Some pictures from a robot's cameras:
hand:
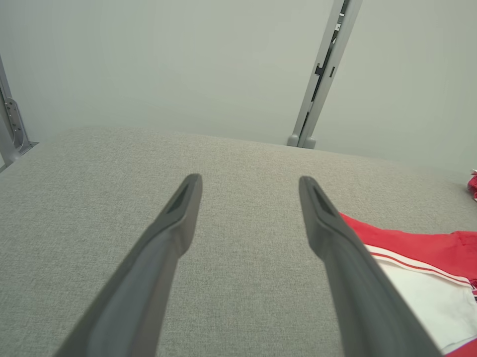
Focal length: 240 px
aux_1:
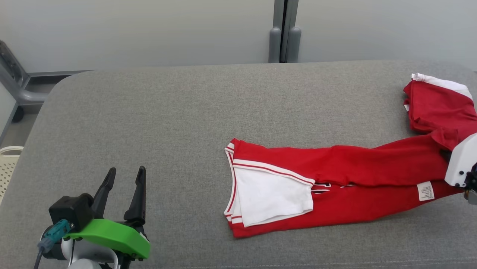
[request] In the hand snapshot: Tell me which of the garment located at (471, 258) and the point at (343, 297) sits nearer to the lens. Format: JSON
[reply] {"estimate": "point at (343, 297)"}
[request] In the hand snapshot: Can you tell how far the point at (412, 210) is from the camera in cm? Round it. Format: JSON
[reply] {"estimate_cm": 40}
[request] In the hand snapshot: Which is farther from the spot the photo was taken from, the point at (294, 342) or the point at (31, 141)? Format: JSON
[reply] {"estimate": "point at (31, 141)"}
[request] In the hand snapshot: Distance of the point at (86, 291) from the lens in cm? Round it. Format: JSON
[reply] {"estimate_cm": 23}
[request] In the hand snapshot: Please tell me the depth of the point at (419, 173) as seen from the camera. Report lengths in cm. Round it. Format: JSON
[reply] {"estimate_cm": 55}
